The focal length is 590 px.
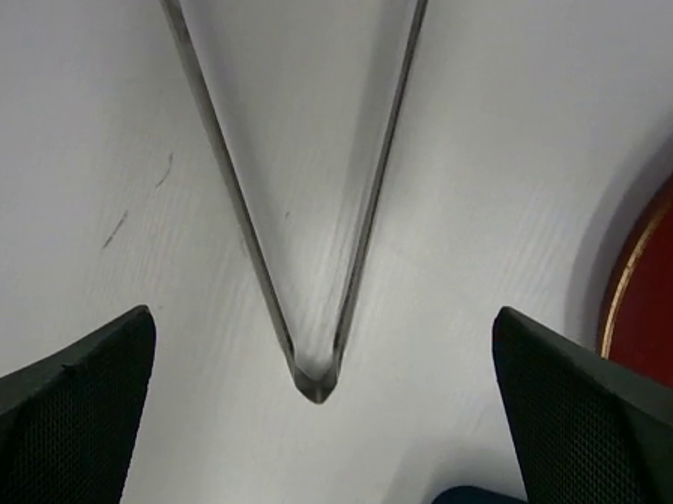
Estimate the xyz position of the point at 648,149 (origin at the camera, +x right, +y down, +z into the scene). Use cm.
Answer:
(15.5, -5.1, 29.1)

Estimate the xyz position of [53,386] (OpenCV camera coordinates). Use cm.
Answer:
(-4.5, 2.1, 9.4)

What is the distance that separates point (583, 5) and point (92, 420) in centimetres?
27.3

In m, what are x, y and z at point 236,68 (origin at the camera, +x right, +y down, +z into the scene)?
(-0.047, -0.087, 0.278)

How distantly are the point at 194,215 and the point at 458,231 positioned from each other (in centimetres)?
13.4

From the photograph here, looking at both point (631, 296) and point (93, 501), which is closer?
point (93, 501)

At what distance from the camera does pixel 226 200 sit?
295 millimetres

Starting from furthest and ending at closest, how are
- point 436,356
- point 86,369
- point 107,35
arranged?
point 436,356
point 107,35
point 86,369

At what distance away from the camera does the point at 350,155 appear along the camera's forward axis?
0.29m

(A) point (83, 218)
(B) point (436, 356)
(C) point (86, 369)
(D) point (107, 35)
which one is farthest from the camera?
(B) point (436, 356)

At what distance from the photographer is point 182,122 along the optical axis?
0.28 metres

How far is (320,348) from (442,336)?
0.07 m

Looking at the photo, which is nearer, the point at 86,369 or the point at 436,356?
the point at 86,369

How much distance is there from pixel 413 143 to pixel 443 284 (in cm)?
7.6

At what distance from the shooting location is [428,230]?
301 mm

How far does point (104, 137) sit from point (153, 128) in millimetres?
25

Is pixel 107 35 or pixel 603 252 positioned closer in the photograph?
pixel 107 35

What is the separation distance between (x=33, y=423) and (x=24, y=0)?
25.2 cm

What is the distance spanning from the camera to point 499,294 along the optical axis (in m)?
0.31

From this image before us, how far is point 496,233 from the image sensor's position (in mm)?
302

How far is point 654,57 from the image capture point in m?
0.28

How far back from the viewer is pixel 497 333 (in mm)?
148

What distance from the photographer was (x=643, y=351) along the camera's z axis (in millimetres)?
317
